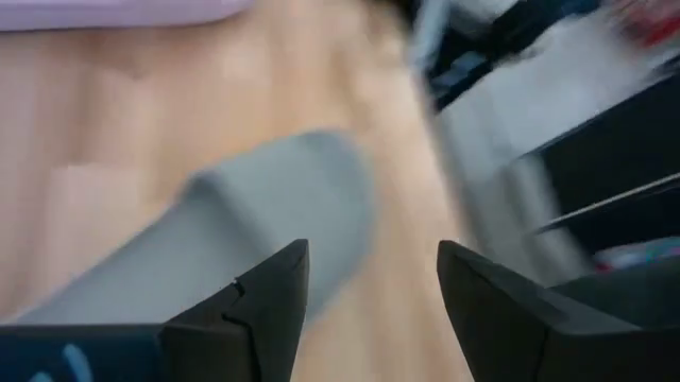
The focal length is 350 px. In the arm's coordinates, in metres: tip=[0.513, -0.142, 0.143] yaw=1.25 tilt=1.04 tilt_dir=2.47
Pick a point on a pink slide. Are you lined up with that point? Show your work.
Pink slide: at (44, 19)
Going straight down, the gripper lands at: (252, 330)
Gap right in the picture ≈ -0.159 m
Gap up in the picture ≈ 0.155 m
Picture right, in the arm's axes = (cos(yaw), sin(yaw)) = (cos(1.25), sin(1.25)) = (0.315, 0.949)
Picture up, in the arm's axes = (-sin(yaw), cos(yaw)) = (-0.949, 0.315)
Move = gap right * picture right + gap up * picture up = -0.159 * (0.315, 0.949) + 0.155 * (-0.949, 0.315) = (-0.197, -0.102) m
New position = tip + move = (0.513, -0.142) + (-0.197, -0.102) = (0.316, -0.244) m
Length of the move = sqrt((-0.197)^2 + (-0.102)^2) = 0.222 m
Lined up (within 0.02 m)? 0.222 >= 0.02, so no
